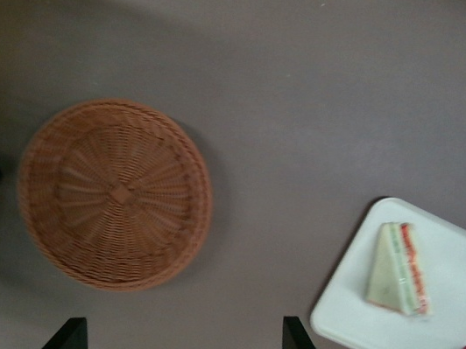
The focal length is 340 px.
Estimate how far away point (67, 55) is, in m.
0.523
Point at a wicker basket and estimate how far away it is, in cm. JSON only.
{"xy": [116, 198], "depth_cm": 53.6}
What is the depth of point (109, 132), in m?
0.522
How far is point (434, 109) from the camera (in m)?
0.523
